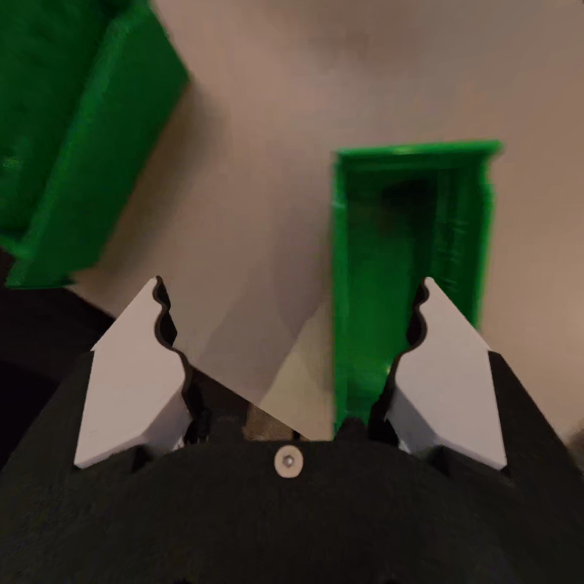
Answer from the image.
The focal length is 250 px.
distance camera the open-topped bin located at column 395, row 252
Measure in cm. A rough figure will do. About 28 cm.
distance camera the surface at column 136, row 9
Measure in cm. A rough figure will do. About 18 cm.
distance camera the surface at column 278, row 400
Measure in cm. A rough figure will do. About 35 cm.
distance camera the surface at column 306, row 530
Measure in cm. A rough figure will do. About 4 cm.
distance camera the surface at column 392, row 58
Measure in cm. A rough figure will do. About 25 cm.
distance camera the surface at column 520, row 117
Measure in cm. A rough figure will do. About 26 cm.
